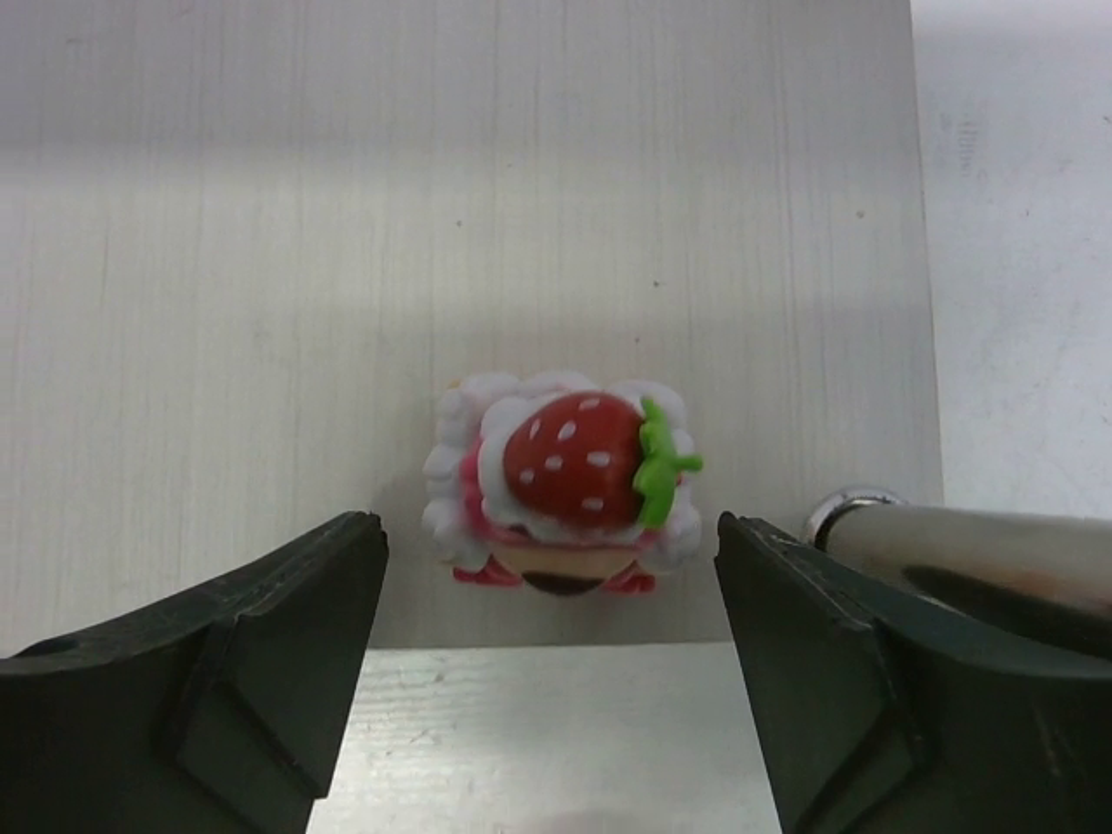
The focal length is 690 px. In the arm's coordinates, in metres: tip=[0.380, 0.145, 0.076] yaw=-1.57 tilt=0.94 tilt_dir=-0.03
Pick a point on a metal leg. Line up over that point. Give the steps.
Metal leg: at (973, 548)
Where the gripper would land: (538, 500)
Offset right in the picture ~ 0.068 m
Offset up in the picture ~ -0.005 m
Picture right, in the arm's axes = (cos(yaw), sin(yaw)) = (cos(-1.57), sin(-1.57)) = (0.001, -1.000)
Picture up, in the arm's axes = (-sin(yaw), cos(yaw)) = (1.000, 0.001)
Move = offset right * picture right + offset up * picture up = 0.068 * (0.001, -1.000) + (-0.005) * (1.000, 0.001) = (-0.005, -0.068) m
Goal = tip + move = (0.380, 0.145) + (-0.005, -0.068) = (0.375, 0.077) m
Length of the move = sqrt((-0.005)**2 + (-0.068)**2) = 0.068 m
Already lined up (within 0.02 m)? 0.068 >= 0.02, so no
